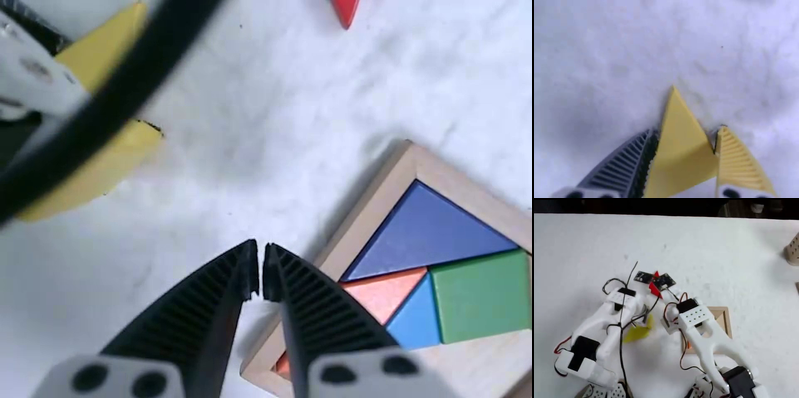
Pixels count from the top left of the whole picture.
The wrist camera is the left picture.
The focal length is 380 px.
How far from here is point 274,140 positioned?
14.4 cm

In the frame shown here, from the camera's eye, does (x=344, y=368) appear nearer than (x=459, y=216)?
Yes

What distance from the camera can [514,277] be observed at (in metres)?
0.14

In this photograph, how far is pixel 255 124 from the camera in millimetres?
143

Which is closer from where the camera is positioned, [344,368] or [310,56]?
[344,368]

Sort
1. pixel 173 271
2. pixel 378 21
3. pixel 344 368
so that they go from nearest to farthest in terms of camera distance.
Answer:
pixel 344 368
pixel 378 21
pixel 173 271

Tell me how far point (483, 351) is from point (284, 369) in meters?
0.09

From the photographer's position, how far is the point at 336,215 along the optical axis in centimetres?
15.2

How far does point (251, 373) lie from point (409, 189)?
10.4 centimetres

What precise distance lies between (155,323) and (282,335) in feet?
0.27

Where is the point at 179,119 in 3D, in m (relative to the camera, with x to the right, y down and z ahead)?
(-0.031, -0.028, 0.143)

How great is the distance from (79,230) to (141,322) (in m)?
0.08

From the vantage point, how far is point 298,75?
13.7 cm

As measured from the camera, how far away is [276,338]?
0.16 metres

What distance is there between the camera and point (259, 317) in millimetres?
167

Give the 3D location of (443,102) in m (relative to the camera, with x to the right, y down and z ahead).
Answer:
(0.066, -0.033, 0.137)

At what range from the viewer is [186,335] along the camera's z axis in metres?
0.09
